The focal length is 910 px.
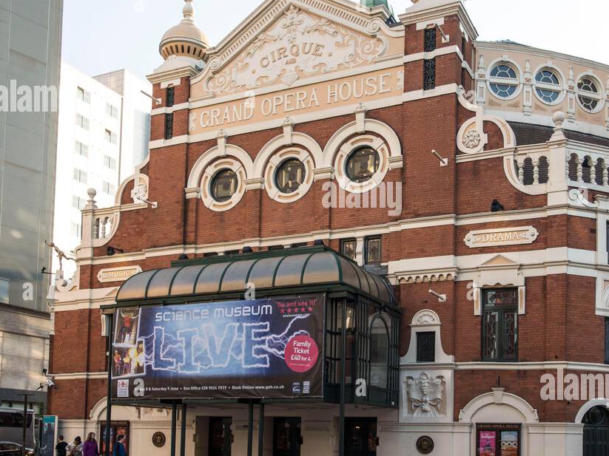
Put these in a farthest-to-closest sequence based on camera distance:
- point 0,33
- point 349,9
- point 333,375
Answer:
1. point 0,33
2. point 349,9
3. point 333,375

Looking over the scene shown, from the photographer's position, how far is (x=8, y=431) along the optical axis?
173 feet

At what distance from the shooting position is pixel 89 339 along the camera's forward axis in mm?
39329

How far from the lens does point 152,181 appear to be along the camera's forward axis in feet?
129

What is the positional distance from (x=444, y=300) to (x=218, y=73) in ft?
46.8

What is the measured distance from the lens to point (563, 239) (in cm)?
2912

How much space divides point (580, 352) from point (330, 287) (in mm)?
8374

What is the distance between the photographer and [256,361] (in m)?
28.9

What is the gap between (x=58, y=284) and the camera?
41.9m

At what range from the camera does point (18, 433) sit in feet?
177

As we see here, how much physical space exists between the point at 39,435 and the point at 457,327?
35.7 m

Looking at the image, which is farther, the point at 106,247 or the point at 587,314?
the point at 106,247

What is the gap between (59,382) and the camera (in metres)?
39.9

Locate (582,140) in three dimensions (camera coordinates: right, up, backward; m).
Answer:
(10.96, 3.48, -35.32)

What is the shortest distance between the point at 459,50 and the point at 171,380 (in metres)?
15.4

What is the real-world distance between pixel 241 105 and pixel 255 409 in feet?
40.6

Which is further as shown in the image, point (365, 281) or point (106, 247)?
point (106, 247)

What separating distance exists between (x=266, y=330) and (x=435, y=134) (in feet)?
31.0

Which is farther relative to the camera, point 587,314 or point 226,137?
point 226,137

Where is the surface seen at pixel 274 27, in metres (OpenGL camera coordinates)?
(-1.22, 8.14, -37.14)

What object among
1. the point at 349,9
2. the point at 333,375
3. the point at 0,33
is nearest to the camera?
the point at 333,375

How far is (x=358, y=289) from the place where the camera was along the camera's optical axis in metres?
28.6

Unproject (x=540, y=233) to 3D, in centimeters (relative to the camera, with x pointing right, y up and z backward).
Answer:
(784, -17, -2985)
